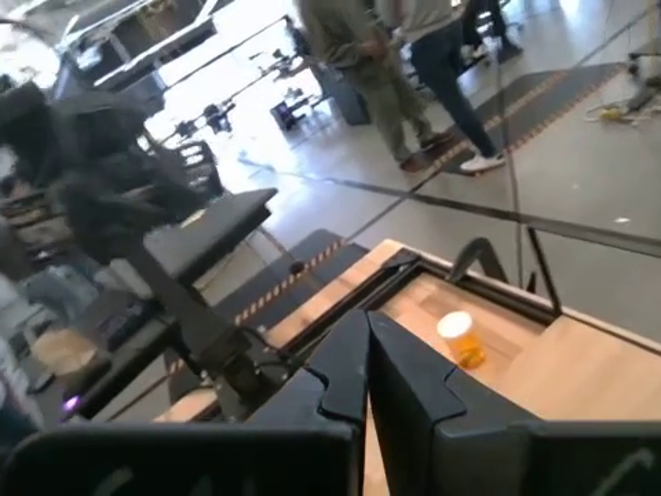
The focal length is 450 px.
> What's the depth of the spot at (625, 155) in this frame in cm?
About 229 cm
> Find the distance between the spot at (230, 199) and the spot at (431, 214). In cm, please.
About 171 cm
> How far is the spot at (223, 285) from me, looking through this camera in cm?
About 321 cm
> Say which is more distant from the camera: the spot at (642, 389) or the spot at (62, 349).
The spot at (62, 349)
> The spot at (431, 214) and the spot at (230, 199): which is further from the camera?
The spot at (431, 214)
